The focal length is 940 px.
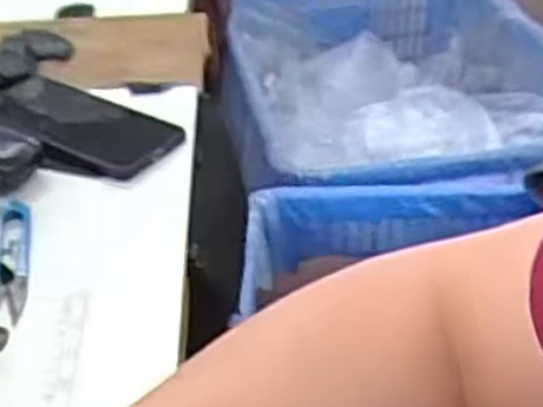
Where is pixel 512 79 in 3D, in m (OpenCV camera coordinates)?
(0.339, -0.175, 1.367)

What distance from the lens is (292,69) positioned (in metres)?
1.596

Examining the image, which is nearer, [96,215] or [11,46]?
[96,215]

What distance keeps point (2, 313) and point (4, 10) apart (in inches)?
66.99

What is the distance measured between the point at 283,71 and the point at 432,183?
2.058ft

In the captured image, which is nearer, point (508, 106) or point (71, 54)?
point (71, 54)

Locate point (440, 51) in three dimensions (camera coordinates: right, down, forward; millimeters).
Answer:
(307, -278, 1755)

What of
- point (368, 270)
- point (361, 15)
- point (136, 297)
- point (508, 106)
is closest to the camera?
point (368, 270)

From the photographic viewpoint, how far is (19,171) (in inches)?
25.70

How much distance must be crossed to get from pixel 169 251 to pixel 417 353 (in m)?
0.249

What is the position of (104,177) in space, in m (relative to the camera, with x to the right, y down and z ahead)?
(-0.118, -0.018, 0.657)

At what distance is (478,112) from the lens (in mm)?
1293

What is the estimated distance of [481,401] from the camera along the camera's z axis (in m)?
0.378

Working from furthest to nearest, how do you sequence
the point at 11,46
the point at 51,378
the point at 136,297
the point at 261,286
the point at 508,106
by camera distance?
the point at 508,106 > the point at 261,286 > the point at 11,46 > the point at 136,297 > the point at 51,378

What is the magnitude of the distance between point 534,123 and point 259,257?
1.645ft

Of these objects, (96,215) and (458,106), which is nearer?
(96,215)

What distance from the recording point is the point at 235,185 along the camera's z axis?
2.230 feet

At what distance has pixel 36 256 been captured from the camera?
582 mm

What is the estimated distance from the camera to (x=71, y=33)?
0.898 metres

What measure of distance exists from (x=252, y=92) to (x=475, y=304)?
99.2 centimetres

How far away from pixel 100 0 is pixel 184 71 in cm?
132.3

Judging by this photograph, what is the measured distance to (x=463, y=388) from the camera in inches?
14.87

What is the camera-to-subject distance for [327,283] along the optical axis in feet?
1.251
